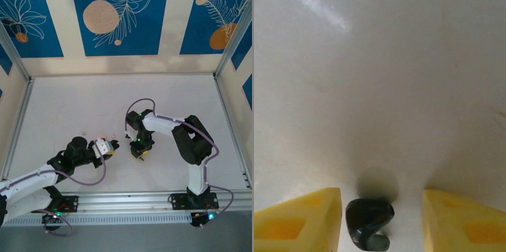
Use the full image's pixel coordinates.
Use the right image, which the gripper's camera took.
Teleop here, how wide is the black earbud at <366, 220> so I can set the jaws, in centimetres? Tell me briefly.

The real width of the black earbud at <366, 220> is roughly 1.4 cm.

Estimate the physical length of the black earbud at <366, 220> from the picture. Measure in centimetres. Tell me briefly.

Tip to tip, the black earbud at <366, 220> measures about 1.9 cm.

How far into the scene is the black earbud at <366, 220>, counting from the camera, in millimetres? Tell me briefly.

The estimated depth of the black earbud at <366, 220> from the camera is 91 mm.

